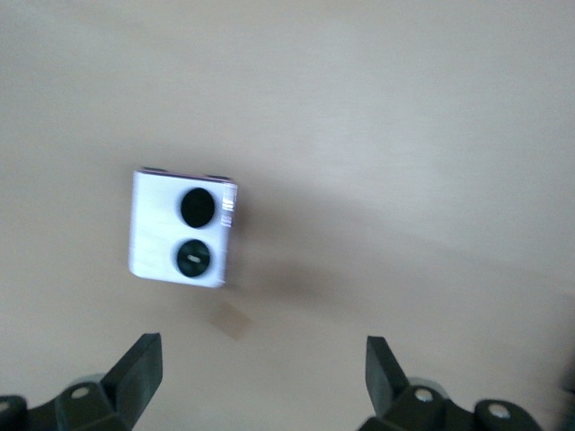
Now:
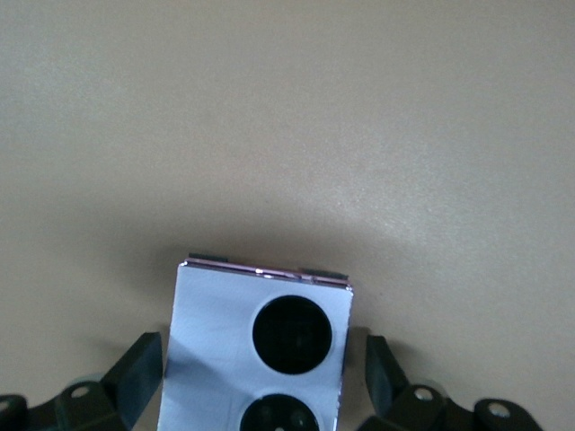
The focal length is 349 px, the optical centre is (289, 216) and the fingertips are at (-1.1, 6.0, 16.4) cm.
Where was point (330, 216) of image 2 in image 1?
[223, 145]
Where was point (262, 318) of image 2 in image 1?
[179, 200]
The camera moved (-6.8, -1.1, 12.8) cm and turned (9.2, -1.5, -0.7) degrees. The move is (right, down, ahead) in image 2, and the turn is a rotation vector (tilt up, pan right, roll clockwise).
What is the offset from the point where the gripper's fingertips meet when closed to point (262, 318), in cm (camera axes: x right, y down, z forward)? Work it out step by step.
Match in image 1: (179, 200)
Lens distortion: small
With the camera's turn undone = (179, 200) rotated by (-9.2, 1.5, 0.7) degrees = (188, 255)
Shift in x = 188 - 262 = -74 px
Pixels from centre = 188 - 289 = -101 px
Depth = (focal length * move right - pixels from centre * move ahead) / shift = (349 * (-6.8) - (-101) * 12.8) / (-74) = (-2373.2 - (-1292.8)) / (-74) = -1080.4 / (-74) = 14.6 cm
Right of the camera = (x - centre x) * depth / focal length = (262 - 289) * 14.6 / 349 = -1.1 cm
Down from the camera = (y - centre y) * depth / focal length = (318 - 216) * 14.6 / 349 = 4.3 cm
Offset = (right, down, depth) - fingertips = (-1.1, 4.3, 14.6) - (-1.1, 6.0, 16.4) = (0.0, -1.7, -1.8) cm
Between the fingers? no
